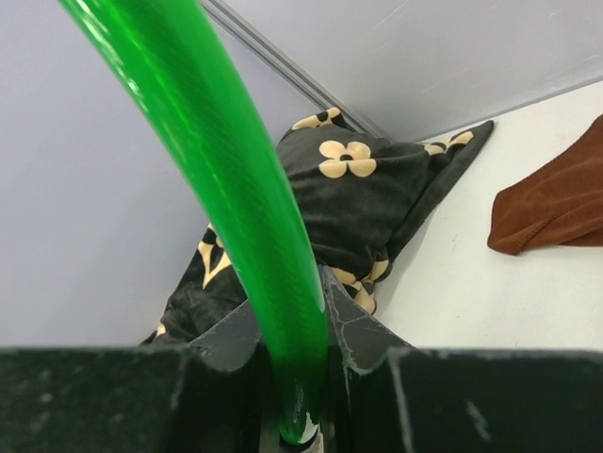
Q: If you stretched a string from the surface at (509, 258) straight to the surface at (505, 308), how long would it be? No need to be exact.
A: 7 cm
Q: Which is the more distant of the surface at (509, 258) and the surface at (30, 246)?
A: the surface at (30, 246)
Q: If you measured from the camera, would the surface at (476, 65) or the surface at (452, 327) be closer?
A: the surface at (452, 327)
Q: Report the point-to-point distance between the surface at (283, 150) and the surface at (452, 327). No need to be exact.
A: 41 cm
